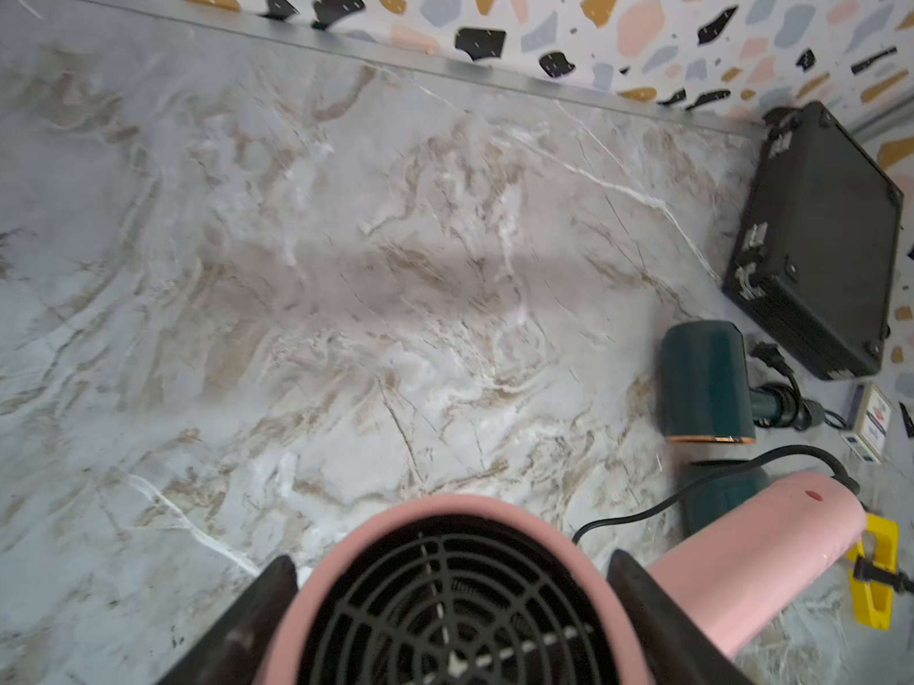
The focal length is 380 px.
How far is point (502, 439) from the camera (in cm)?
35.5
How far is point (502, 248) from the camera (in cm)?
38.6
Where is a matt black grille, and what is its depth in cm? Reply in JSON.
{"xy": [456, 605], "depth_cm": 7.4}
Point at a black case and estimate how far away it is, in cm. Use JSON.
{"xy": [814, 248], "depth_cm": 46.3}
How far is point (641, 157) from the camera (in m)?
0.475
